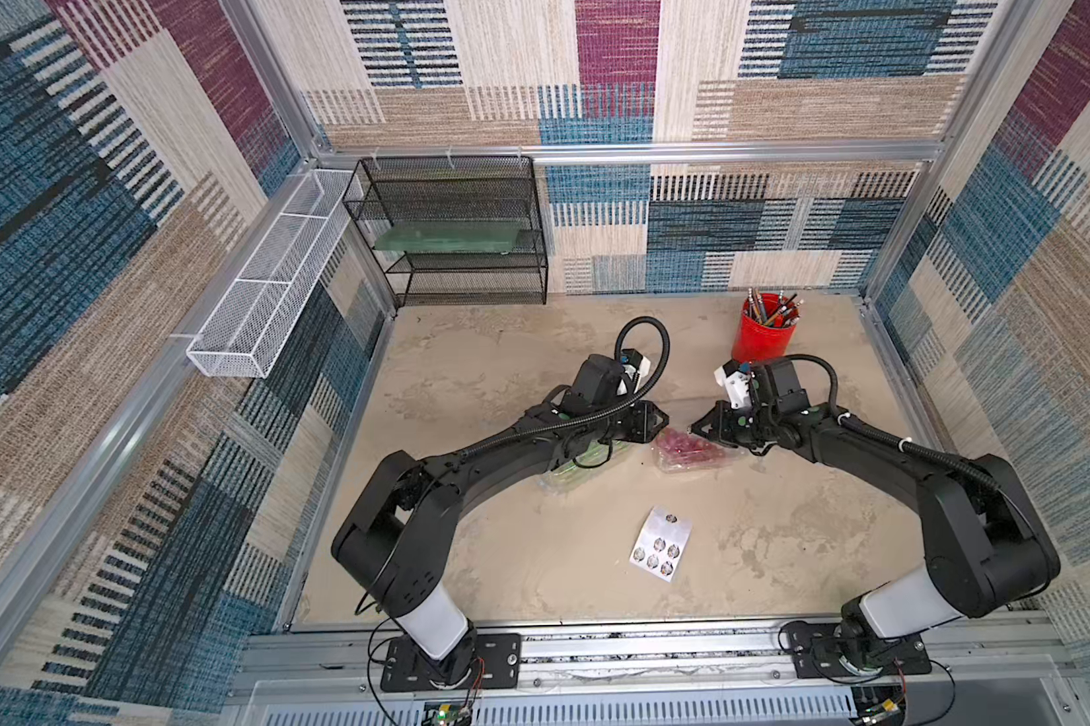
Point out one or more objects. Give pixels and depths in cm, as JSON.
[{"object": "black wire mesh shelf", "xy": [464, 232], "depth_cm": 100.3}, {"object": "pencils in red cup", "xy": [786, 313], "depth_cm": 98.5}, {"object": "aluminium base rail", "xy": [698, 676], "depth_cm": 74.1}, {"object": "white wire mesh basket", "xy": [239, 343], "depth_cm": 70.4}, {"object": "green mat on shelf", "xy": [408, 237], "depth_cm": 99.3}]
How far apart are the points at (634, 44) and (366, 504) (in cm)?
77.9
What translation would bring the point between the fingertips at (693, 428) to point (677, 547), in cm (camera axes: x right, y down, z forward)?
-3.7, 18.7, -6.9
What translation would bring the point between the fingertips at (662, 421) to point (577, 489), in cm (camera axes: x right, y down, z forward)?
-15.1, 13.4, 5.6
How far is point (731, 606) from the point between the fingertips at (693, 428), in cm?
29.0
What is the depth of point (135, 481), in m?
0.60
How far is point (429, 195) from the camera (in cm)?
104.5
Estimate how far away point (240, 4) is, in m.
0.74
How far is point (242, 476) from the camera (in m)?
0.77
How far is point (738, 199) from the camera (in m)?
1.08
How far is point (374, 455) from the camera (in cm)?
96.9
